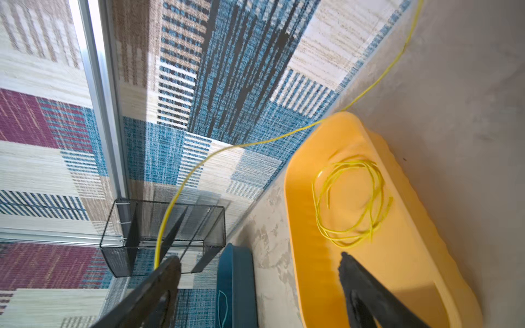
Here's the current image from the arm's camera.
Input: Tell me the distance from the camera to the yellow bin at pixel column 405, row 256.
(A) 193 mm
(B) 90 mm
(C) 42 mm
Output: (A) 193 mm
Input: Give me the side offset to the yellow bin at pixel column 405, row 256, measured from the fingertips.
(A) right: 155 mm
(B) left: 155 mm
Output: (A) right: 155 mm
